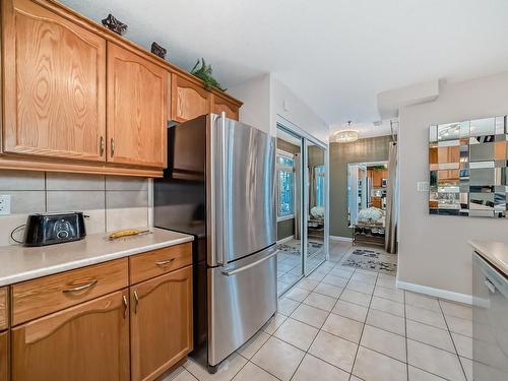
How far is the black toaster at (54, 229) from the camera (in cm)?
131.4
